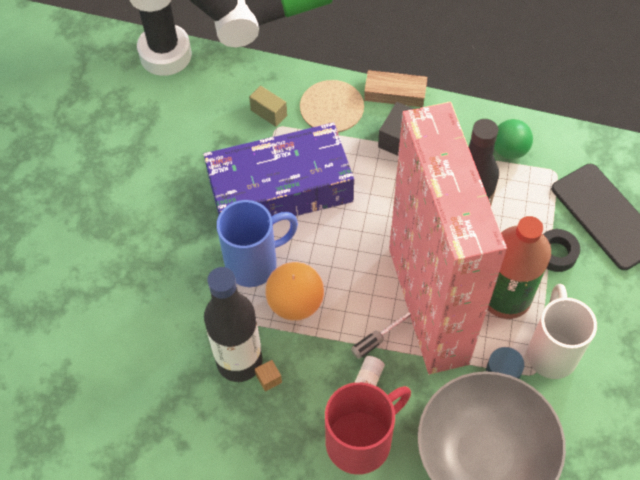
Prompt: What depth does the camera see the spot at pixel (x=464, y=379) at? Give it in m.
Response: Roughly 1.19 metres

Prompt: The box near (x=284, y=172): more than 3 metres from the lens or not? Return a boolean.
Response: False

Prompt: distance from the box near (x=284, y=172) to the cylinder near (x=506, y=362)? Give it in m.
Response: Roughly 0.39 metres

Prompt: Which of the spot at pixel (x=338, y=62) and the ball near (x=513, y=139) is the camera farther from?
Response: The spot at pixel (x=338, y=62)

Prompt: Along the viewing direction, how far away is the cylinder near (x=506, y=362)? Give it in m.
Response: Roughly 1.22 metres

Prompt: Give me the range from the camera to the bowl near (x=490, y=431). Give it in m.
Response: Roughly 1.21 metres

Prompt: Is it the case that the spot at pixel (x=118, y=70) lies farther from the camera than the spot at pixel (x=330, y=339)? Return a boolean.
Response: True

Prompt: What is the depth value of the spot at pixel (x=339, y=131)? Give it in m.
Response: Roughly 1.43 metres

